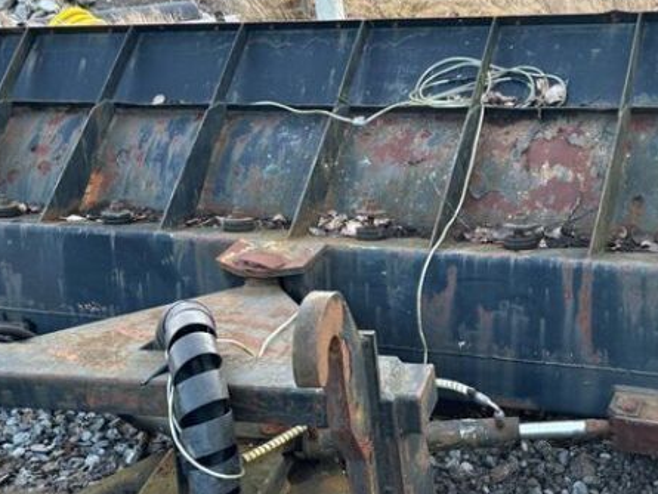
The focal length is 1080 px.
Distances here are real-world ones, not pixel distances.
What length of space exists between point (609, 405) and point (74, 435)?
2410mm

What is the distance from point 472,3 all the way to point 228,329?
1635 centimetres

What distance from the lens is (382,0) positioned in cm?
1861

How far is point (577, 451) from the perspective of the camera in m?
4.02

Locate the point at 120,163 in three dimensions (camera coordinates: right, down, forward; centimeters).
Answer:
(-94, -37, 500)

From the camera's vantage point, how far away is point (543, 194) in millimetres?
4128

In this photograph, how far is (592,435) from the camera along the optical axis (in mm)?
3606

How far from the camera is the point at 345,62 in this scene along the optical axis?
484 cm

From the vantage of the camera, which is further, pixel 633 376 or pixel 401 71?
pixel 401 71

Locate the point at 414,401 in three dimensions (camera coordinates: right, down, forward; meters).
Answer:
(0.23, 0.42, 2.89)

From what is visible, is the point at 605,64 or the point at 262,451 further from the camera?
the point at 605,64

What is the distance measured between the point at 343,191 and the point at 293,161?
304mm

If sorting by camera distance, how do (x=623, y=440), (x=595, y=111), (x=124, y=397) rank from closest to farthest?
(x=124, y=397) < (x=623, y=440) < (x=595, y=111)

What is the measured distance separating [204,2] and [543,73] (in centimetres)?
1724

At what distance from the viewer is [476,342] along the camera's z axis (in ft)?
12.8

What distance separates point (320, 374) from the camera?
2534 mm

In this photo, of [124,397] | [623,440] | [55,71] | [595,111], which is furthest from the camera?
[55,71]

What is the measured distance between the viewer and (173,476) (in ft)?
12.7

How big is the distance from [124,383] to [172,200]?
67.1 inches

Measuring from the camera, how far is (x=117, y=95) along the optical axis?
5.20 meters

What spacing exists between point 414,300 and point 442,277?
0.48ft

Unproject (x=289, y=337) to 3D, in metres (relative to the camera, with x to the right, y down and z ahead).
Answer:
(-0.12, 0.27, 3.23)

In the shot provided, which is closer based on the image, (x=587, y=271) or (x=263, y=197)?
(x=587, y=271)
